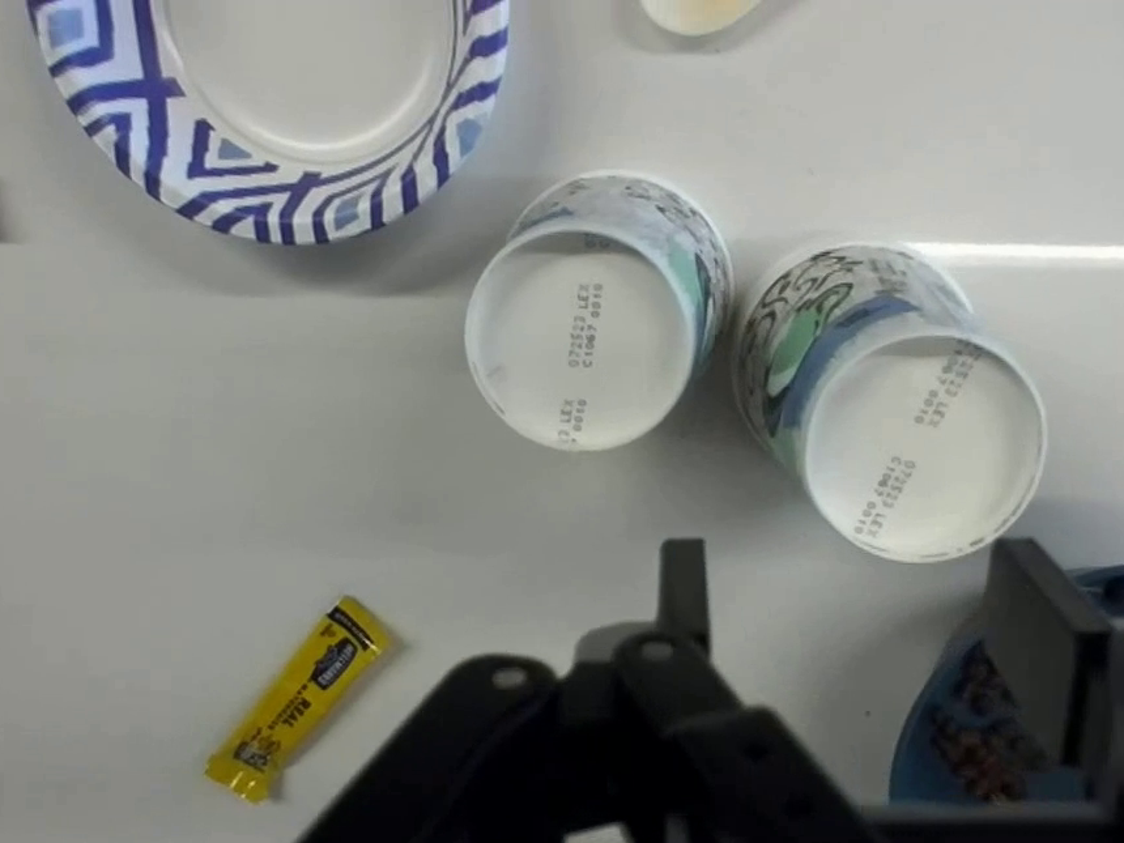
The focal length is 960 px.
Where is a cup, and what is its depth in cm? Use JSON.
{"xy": [600, 302], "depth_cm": 25.5}
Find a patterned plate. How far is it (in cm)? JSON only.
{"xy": [269, 198], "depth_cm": 32.6}
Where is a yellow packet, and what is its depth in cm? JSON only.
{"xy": [344, 642], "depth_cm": 40.0}
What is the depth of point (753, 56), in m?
0.336
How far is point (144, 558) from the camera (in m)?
0.397
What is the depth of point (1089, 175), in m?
0.345
